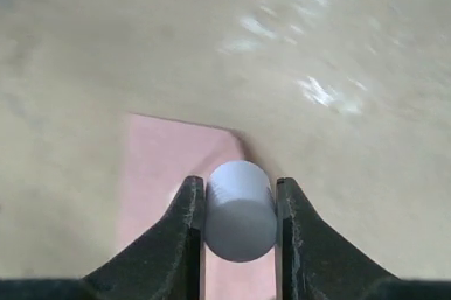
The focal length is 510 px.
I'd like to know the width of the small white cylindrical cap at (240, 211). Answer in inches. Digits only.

0.7

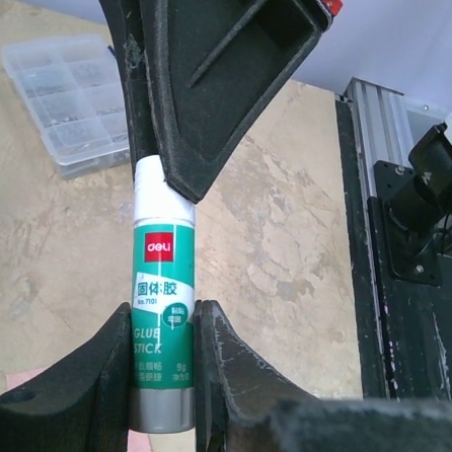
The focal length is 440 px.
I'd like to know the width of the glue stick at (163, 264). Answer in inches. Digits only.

0.7

